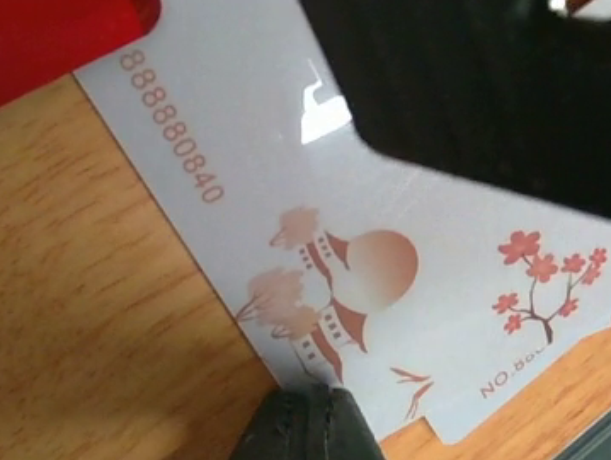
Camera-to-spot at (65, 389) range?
Depth: 81 millimetres.
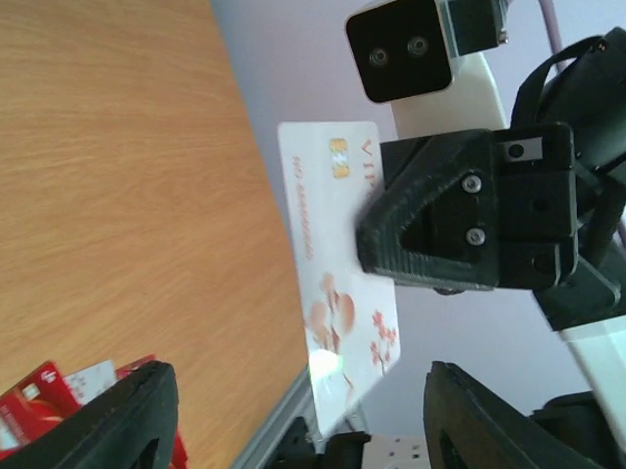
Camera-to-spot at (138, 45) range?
Depth: 553 millimetres.
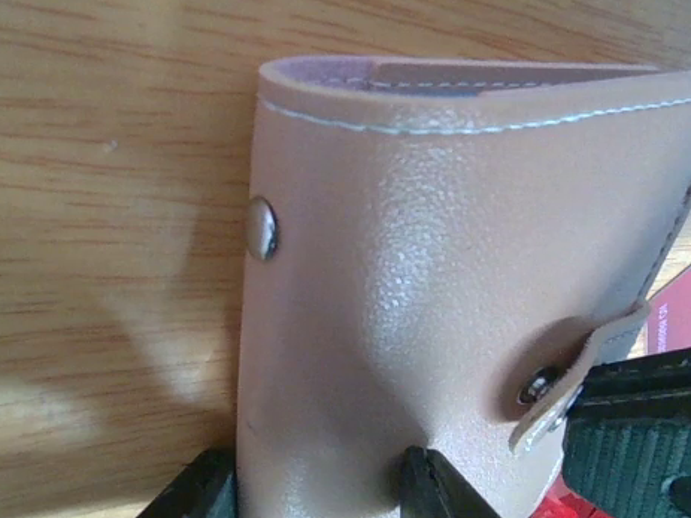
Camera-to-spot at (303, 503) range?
Depth: 82 millimetres.
